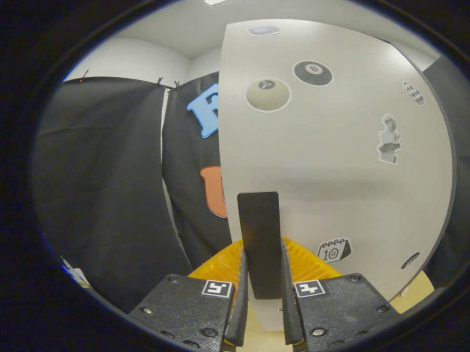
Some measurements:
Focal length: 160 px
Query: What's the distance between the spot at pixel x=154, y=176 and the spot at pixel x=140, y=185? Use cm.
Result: They're about 13.3 cm apart.
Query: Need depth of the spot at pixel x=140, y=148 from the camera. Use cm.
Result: 91.0 cm.
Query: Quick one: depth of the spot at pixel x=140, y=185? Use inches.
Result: It's roughly 35.5 in from the lens.
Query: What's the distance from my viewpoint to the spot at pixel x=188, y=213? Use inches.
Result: It's 40.7 in away.
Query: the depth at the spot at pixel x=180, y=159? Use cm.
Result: Maybe 102.9 cm.
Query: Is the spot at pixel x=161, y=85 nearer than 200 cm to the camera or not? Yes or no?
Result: yes
